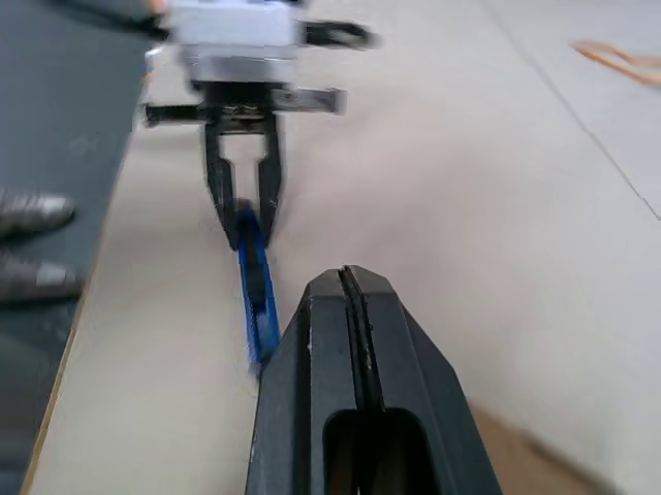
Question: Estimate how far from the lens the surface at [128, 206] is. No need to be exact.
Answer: Approx. 25 cm.

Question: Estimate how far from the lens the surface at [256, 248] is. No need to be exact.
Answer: Approx. 22 cm.

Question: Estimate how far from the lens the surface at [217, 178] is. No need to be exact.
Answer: Approx. 22 cm.

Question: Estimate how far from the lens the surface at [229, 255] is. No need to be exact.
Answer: Approx. 23 cm.

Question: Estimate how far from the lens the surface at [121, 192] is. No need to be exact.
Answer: Approx. 25 cm.

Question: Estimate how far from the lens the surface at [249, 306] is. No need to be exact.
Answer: Approx. 20 cm.

